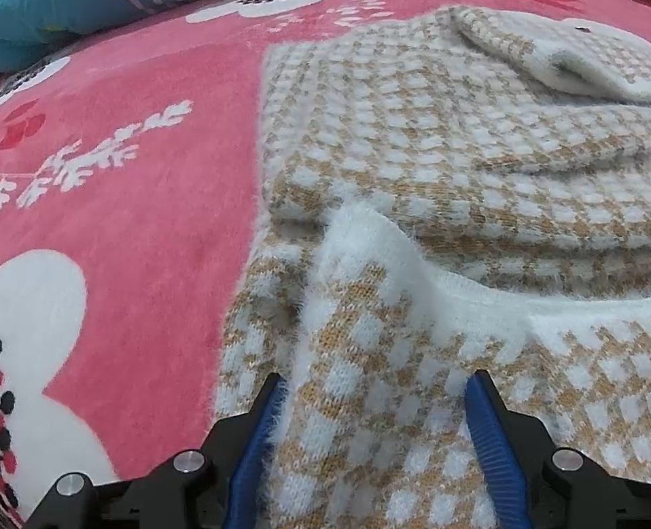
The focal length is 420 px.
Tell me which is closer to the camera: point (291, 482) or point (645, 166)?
point (291, 482)

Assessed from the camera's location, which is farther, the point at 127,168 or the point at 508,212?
the point at 127,168

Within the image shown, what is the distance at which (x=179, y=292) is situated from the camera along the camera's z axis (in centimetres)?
15.6

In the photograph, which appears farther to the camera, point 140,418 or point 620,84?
point 620,84

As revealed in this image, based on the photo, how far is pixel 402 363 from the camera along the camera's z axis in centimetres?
10.1

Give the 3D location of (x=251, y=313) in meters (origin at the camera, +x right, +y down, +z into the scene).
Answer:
(-0.022, 0.014, 0.123)

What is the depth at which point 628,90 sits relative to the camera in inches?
6.23

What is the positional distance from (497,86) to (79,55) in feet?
1.86

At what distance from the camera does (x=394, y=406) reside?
0.10 metres

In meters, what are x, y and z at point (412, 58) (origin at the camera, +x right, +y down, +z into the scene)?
(0.039, -0.100, 0.181)

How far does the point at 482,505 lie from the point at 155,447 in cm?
10.2

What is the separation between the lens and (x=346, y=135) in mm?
149

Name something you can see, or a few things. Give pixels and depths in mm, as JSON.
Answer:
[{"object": "checked sweater", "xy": [577, 227], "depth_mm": 118}, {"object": "fuzzy white hem", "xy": [374, 249], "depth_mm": 105}, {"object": "pink floral bed", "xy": [55, 173], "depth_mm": 237}]

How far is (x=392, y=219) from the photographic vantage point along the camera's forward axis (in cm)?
12.6

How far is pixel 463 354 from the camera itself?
4.27 inches

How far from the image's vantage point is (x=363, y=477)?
89mm

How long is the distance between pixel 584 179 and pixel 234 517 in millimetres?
156

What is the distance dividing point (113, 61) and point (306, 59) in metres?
0.32
